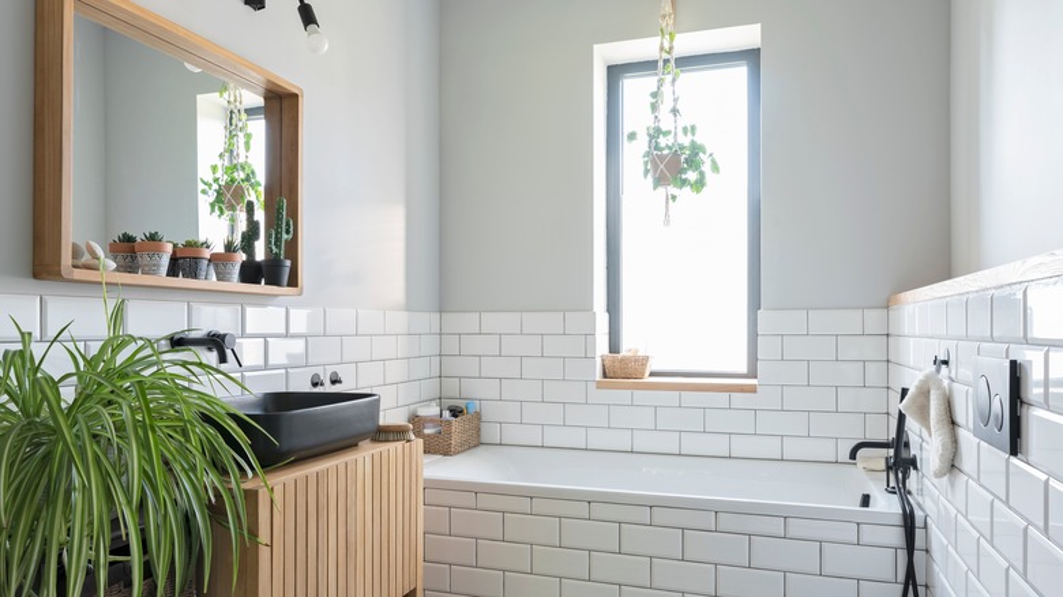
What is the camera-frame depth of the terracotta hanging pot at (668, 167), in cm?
353.9
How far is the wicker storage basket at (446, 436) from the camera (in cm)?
344.7
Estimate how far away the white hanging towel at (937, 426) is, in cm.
182.5
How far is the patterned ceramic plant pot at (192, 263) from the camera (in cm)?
214.3
